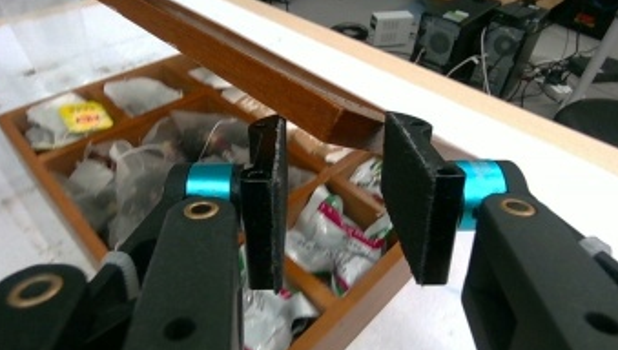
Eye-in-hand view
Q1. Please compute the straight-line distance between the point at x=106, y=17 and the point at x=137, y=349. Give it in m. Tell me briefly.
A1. Around 0.579 metres, point to point.

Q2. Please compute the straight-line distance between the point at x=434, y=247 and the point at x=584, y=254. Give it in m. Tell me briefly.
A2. Around 0.030 metres, point to point.

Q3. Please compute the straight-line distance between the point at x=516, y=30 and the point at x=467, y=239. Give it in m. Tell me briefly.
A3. Around 1.500 metres, point to point.

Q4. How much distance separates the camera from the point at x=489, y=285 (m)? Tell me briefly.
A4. Close to 0.076 metres.

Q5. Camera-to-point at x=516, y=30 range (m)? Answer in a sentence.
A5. I'd say 1.481 metres.

